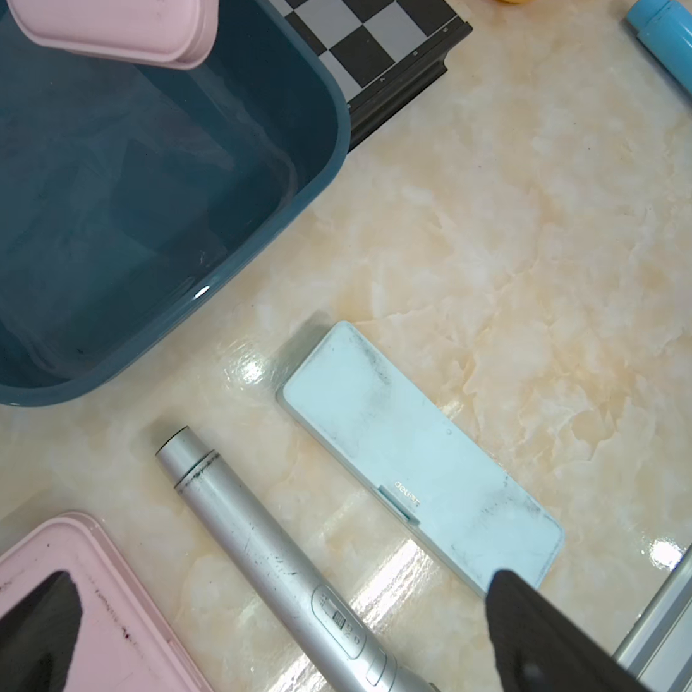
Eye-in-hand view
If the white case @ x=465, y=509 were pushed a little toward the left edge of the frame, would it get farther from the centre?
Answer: no
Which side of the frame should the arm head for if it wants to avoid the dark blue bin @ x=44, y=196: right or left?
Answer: right
